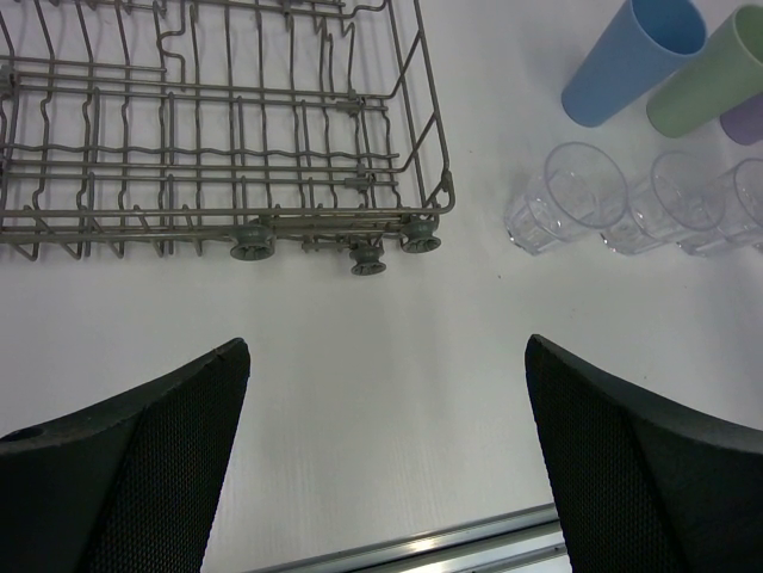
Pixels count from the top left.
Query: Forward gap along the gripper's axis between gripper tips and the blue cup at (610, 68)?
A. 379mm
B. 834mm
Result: A. 379mm
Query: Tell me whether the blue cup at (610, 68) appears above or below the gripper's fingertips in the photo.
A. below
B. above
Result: B. above
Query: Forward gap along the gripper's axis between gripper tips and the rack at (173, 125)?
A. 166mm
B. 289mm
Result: B. 289mm
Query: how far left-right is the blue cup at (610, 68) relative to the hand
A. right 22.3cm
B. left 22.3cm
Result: A. right 22.3cm
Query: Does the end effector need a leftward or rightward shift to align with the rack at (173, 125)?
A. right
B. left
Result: B. left
